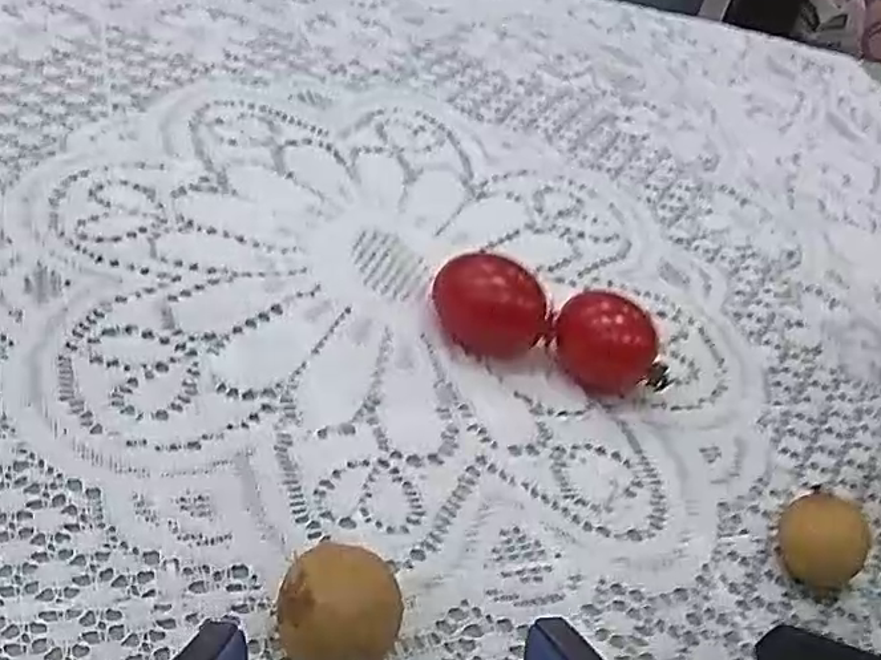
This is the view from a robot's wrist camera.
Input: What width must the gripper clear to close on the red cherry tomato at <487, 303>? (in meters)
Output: 0.032
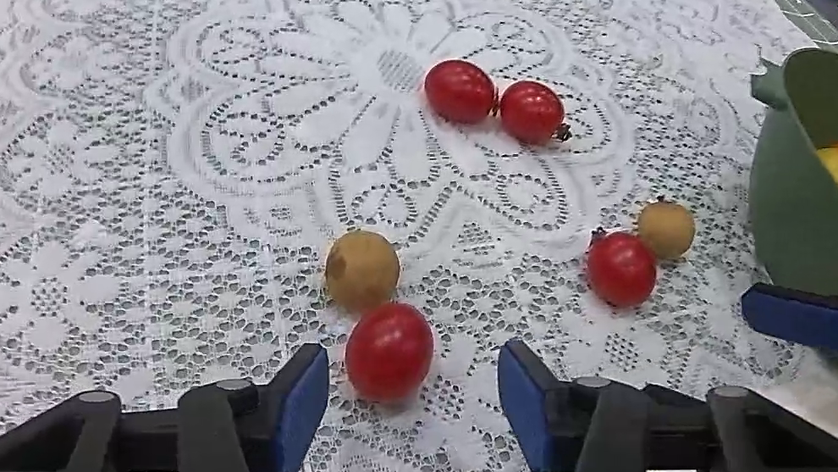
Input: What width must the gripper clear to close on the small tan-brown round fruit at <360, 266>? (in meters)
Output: 0.026
